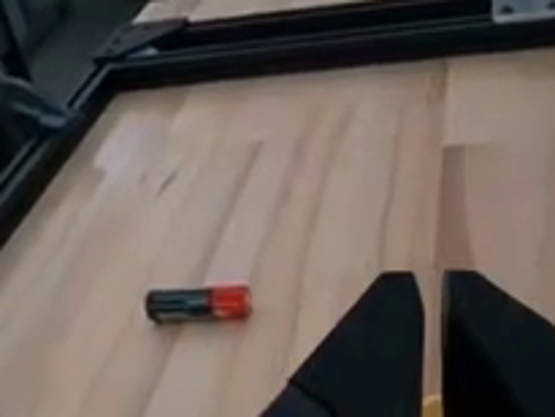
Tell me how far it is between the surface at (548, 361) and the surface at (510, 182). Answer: Roughly 0.392 meters
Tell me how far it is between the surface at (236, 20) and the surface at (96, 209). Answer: Roughly 0.230 meters
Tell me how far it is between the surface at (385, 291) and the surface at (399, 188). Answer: Roughly 0.382 meters
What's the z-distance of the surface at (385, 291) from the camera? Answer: Roughly 0.099 meters
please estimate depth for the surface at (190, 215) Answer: Roughly 0.501 meters
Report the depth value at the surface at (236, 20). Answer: Roughly 0.689 meters
